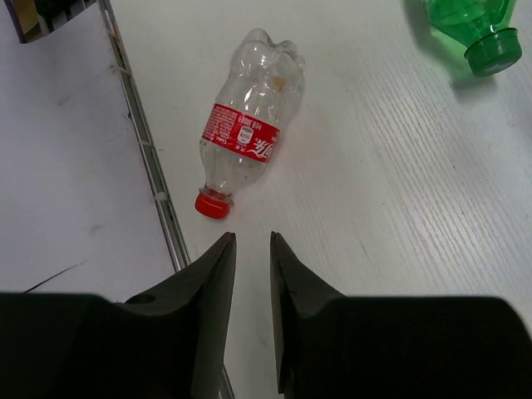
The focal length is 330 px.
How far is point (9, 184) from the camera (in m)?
0.397
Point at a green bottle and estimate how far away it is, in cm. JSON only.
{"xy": [475, 22], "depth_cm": 22.6}
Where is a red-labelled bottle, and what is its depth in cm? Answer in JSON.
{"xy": [238, 139], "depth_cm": 25.9}
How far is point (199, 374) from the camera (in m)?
0.093
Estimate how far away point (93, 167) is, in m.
0.359
